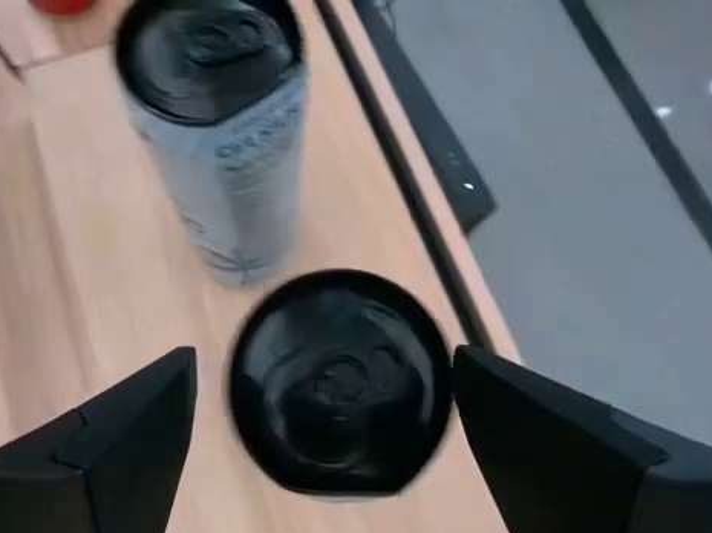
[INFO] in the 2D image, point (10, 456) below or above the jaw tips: below
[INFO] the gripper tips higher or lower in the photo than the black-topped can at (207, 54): lower
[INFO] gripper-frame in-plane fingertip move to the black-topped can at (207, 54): 3.3 cm left; 6.6 cm up
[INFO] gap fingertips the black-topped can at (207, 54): 9.3 cm
